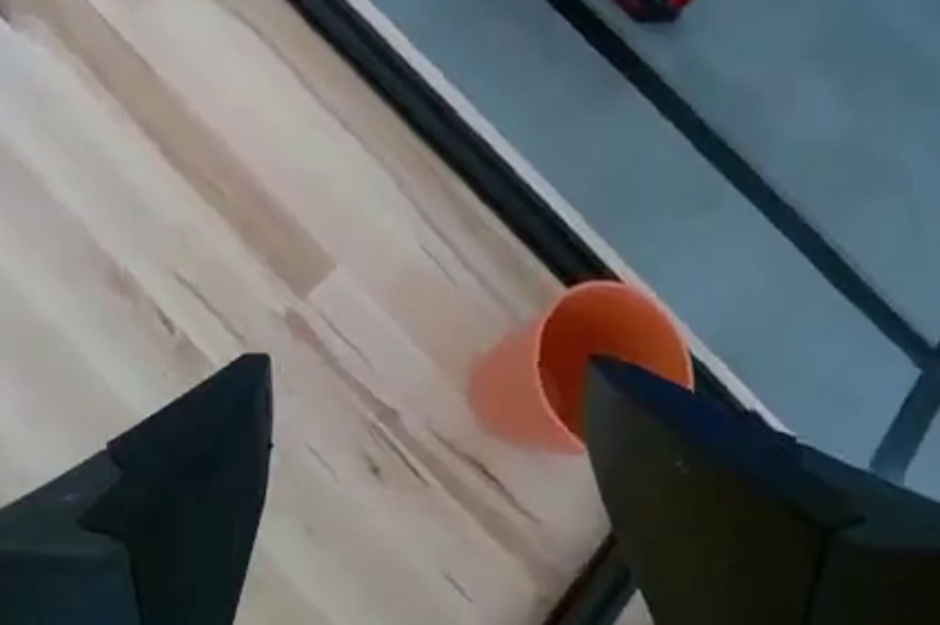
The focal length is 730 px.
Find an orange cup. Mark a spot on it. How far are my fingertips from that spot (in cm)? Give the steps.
Where the fingertips would meet: pixel (439, 387), depth ≈ 10.9 cm
Orange cup: pixel (606, 320), depth ≈ 34.7 cm
Forward = object depth - fingertip depth = 34.7 - 10.9 = 23.8 cm
Right of the fingertips ≈ 10.3 cm
Down from the fingertips ≈ 0.8 cm
Total distance = √(forward² + right² + down²) = √(23.8² + 10.3² + 0.8²) = 25.9 cm
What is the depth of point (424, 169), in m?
0.437
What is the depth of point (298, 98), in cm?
43.1
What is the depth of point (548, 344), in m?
0.387
